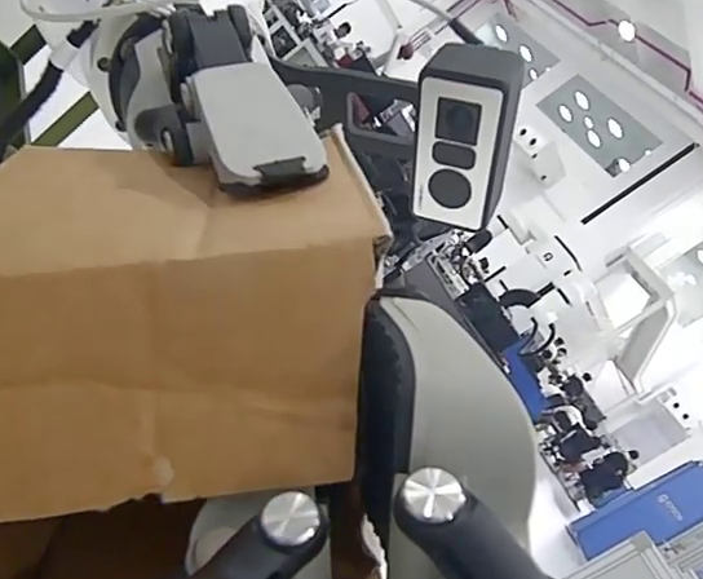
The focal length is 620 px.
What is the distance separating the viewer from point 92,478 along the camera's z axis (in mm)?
99

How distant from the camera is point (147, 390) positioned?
103 mm

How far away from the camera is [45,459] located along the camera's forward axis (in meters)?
0.097

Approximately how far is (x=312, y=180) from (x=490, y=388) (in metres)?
0.063

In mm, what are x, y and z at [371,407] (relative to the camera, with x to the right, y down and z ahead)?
(2, 21, 108)

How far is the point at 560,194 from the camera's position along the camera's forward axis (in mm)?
6709

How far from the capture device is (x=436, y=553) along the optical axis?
0.254ft

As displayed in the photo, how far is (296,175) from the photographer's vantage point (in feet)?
0.442

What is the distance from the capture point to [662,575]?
2.715 meters

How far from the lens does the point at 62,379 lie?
9.8cm

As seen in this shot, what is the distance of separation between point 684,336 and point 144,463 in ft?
23.891

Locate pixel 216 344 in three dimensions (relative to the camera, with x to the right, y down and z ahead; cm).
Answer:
(-2.4, 0.9, 10.6)

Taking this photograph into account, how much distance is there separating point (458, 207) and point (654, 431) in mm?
6568

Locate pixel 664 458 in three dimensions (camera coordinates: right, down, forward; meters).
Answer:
(2.979, 1.622, 5.708)

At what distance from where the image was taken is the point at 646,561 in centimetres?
276.7
